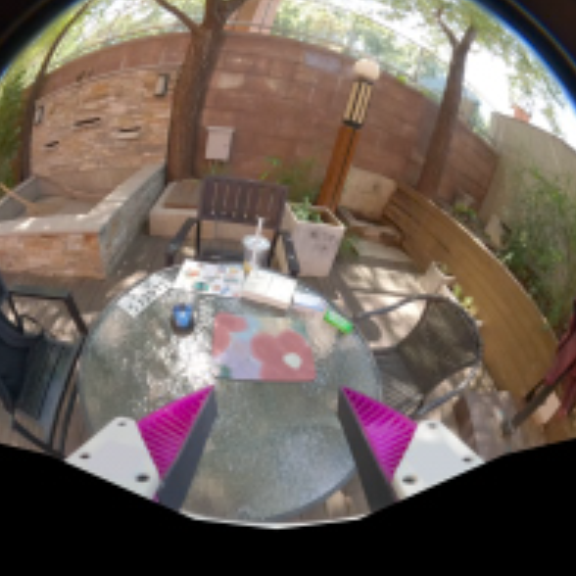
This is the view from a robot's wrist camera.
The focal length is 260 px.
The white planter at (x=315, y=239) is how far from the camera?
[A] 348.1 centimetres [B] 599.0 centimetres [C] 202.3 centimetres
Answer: [C] 202.3 centimetres
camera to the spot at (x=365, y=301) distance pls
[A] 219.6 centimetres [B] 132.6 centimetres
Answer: [A] 219.6 centimetres
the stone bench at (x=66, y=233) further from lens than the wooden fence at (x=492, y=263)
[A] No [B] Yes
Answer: [A] No
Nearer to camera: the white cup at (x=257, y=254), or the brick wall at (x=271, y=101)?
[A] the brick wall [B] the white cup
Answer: [B] the white cup
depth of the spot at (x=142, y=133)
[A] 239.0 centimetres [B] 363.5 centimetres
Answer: [A] 239.0 centimetres
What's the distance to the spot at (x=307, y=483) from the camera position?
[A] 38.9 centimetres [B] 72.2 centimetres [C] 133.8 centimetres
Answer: [A] 38.9 centimetres
